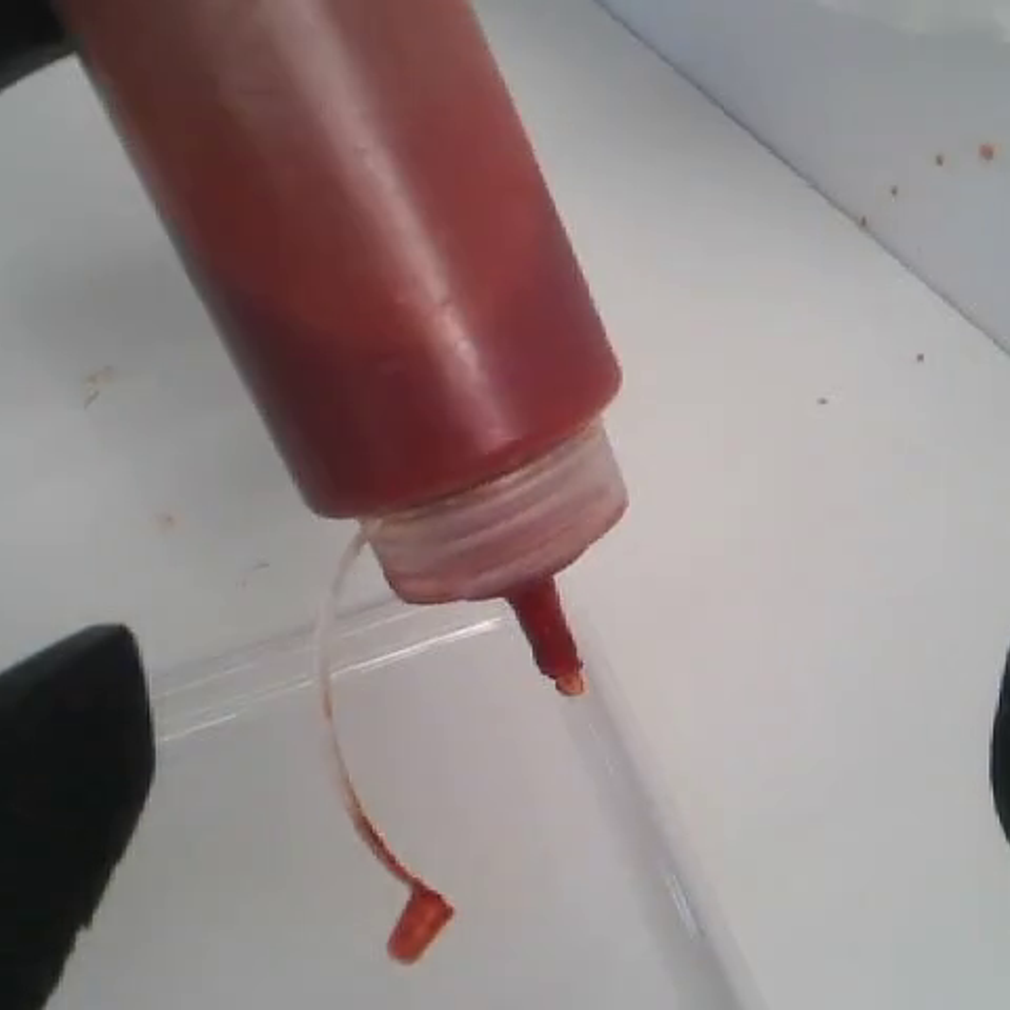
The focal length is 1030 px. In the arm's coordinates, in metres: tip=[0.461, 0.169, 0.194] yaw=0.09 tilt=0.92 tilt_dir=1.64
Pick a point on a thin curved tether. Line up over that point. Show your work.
Thin curved tether: at (329, 718)
Going straight down, the gripper lands at: (514, 968)
Gap right in the picture ≈ -0.062 m
Gap up in the picture ≈ 0.071 m
Picture right, in the arm's axes = (cos(yaw), sin(yaw)) = (cos(0.09), sin(0.09)) = (0.996, 0.090)
Picture up, in the arm's axes = (-sin(yaw), cos(yaw)) = (-0.090, 0.996)
Move = gap right × picture right + gap up × picture up = -0.062 × (0.996, 0.090) + 0.071 × (-0.090, 0.996) = (-0.068, 0.065) m
New position = tip + move = (0.461, 0.169) + (-0.068, 0.065) = (0.393, 0.234) m
Length of the move = √((-0.068)² + 0.065²) = 0.094 m
Lined up already (within 0.02 m)? 0.094 ≥ 0.02, so no
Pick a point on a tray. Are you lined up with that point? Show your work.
Tray: at (516, 863)
Going straight down, the gripper lands at: (514, 968)
Gap right in the picture ≈ 0.000 m
Gap up in the picture ≈ 0.028 m
Picture right, in the arm's axes = (cos(yaw), sin(yaw)) = (cos(0.09), sin(0.09)) = (0.996, 0.090)
Picture up, in the arm's axes = (-sin(yaw), cos(yaw)) = (-0.090, 0.996)
Move = gap right × picture right + gap up × picture up = 0.000 × (0.996, 0.090) + 0.028 × (-0.090, 0.996) = (-0.003, 0.028) m
New position = tip + move = (0.461, 0.169) + (-0.003, 0.028) = (0.458, 0.197) m
Length of the move = √((-0.003)² + 0.028²) = 0.028 m
Lined up (within 0.02 m)? 0.028 ≥ 0.02, so no
